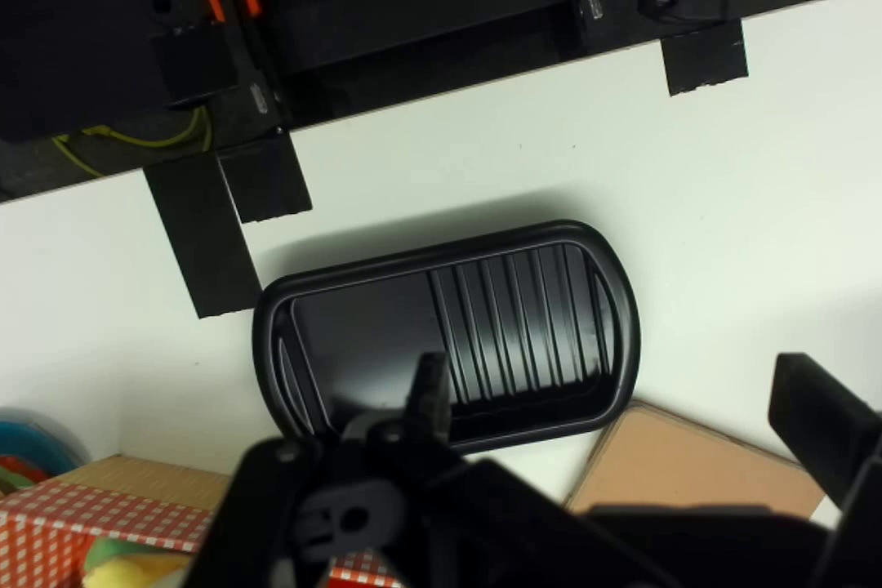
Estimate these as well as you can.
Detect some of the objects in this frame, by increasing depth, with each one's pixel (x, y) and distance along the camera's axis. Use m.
- black rectangular tray: [537, 327], 0.421 m
- brown cutting board: [650, 455], 0.443 m

